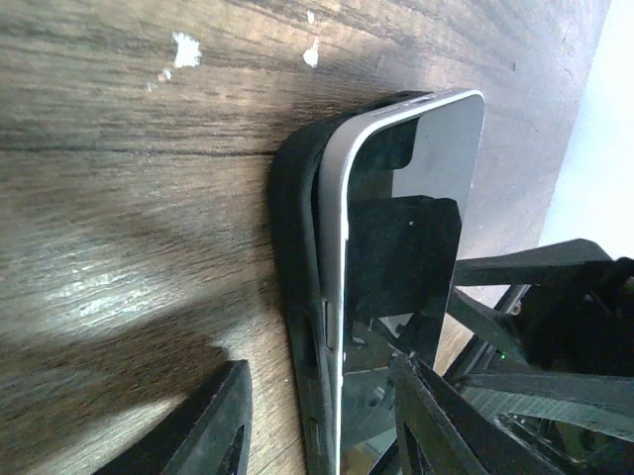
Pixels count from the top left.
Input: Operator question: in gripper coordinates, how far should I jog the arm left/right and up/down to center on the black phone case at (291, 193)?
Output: left by 0.7 centimeters / up by 4.6 centimeters
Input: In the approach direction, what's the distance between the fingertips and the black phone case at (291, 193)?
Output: 0.7 centimeters
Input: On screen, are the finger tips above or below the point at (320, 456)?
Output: above
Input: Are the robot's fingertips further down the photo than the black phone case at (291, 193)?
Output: yes
